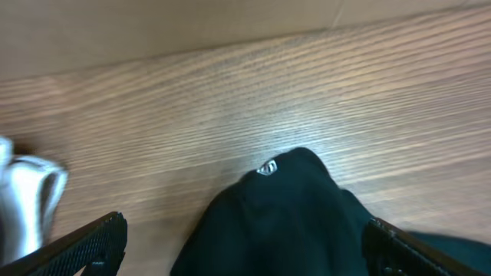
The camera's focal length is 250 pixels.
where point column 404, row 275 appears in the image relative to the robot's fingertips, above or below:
below
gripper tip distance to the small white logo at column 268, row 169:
5.2 inches
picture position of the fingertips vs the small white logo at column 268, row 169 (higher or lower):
lower
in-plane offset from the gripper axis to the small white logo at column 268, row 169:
0.8 inches right, 2.1 inches down
